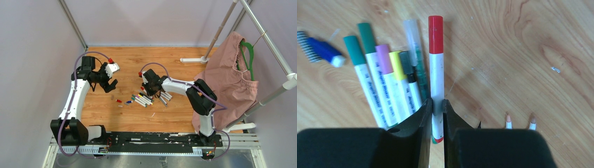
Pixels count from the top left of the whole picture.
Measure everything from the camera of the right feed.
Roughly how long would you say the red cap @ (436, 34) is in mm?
About 30 millimeters.
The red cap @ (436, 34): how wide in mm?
About 12 millimeters.
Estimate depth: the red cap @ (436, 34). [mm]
About 123 millimeters.
